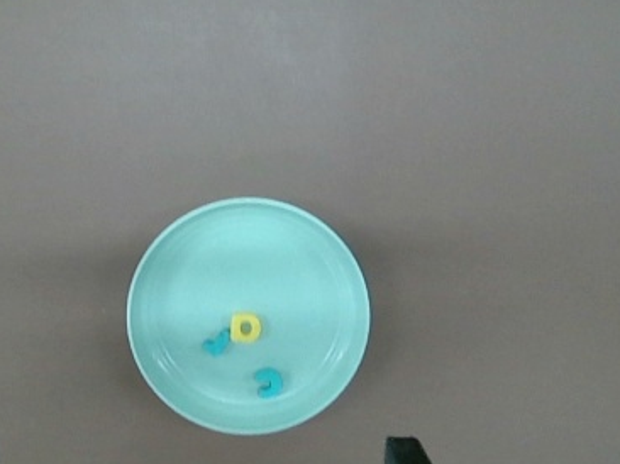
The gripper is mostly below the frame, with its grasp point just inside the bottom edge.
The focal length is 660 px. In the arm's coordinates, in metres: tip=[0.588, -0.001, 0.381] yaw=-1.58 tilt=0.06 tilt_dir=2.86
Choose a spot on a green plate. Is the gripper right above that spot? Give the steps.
Green plate: pixel (195, 281)
Spot straight below the gripper: (229, 211)
Error right in the picture ≈ -0.029 m
Error up in the picture ≈ -0.060 m
Picture right, in the arm's axes = (cos(yaw), sin(yaw)) = (cos(-1.58), sin(-1.58)) = (-0.009, -1.000)
Picture up, in the arm's axes = (-sin(yaw), cos(yaw)) = (1.000, -0.009)
Move = error right × picture right + error up × picture up = -0.029 × (-0.009, -1.000) + (-0.060) × (1.000, -0.009) = (-0.060, 0.030) m
New position = tip + move = (0.588, -0.001) + (-0.060, 0.030) = (0.528, 0.029) m
Length of the move = √((-0.060)² + 0.030²) = 0.067 m
Lined up (within 0.02 m)? 0.067 ≥ 0.02, so no
